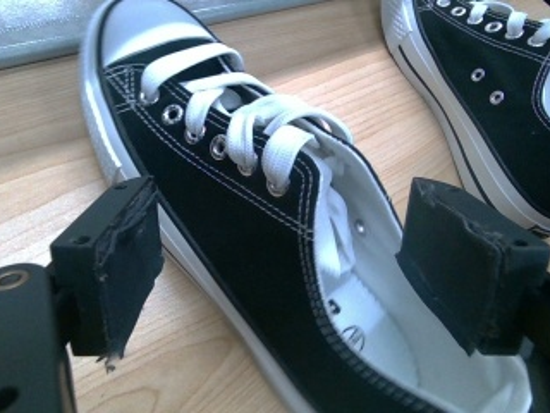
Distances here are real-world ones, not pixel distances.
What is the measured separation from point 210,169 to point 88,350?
0.091m

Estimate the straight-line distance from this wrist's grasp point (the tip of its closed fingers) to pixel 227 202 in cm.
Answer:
4.8

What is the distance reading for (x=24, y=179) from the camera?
171mm

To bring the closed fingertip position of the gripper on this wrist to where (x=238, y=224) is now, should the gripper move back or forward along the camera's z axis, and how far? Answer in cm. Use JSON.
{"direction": "forward", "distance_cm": 4.2}

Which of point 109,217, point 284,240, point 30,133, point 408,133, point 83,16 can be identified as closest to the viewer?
point 109,217

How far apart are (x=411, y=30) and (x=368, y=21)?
0.051 metres

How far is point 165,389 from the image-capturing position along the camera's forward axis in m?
0.152

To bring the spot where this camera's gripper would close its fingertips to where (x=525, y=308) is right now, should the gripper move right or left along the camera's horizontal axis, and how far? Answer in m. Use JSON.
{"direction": "right", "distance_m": 0.047}

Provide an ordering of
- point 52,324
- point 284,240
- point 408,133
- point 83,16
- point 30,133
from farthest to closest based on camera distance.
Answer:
point 408,133 > point 83,16 > point 30,133 > point 284,240 > point 52,324

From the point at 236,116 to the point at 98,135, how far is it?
6.6 centimetres

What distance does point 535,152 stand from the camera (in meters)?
0.229

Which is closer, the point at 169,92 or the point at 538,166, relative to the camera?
the point at 169,92

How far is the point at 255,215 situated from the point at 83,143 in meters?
0.108

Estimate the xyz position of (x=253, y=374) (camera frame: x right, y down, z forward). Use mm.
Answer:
(-10, 75, 166)

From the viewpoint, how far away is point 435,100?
292 mm

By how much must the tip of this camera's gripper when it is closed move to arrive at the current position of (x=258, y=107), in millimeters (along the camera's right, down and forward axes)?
(-7, -36, 45)

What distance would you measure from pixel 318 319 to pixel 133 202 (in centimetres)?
8.1

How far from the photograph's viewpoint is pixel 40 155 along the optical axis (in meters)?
0.179

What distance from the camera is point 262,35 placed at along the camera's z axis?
27.7 cm

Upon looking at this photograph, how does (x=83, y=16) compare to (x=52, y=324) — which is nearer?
(x=52, y=324)

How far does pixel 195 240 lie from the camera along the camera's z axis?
0.516 ft

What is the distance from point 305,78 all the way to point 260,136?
0.471 ft

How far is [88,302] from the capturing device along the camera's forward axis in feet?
0.236

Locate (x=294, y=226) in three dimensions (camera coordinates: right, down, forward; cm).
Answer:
(0.7, 0.7, 14.0)

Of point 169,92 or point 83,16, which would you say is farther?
point 83,16

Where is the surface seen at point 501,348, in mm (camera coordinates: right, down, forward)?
(45, 29, 76)

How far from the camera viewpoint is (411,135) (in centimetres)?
28.1
